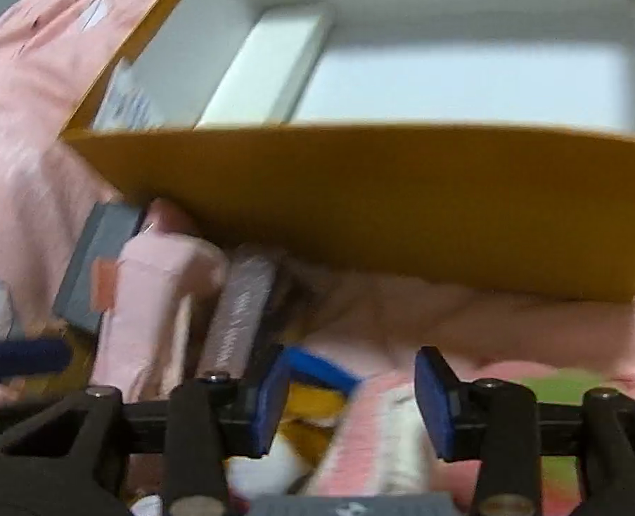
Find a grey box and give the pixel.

(100, 266)

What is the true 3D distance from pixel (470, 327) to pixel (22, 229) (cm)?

26 cm

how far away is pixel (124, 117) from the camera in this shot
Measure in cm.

30 cm

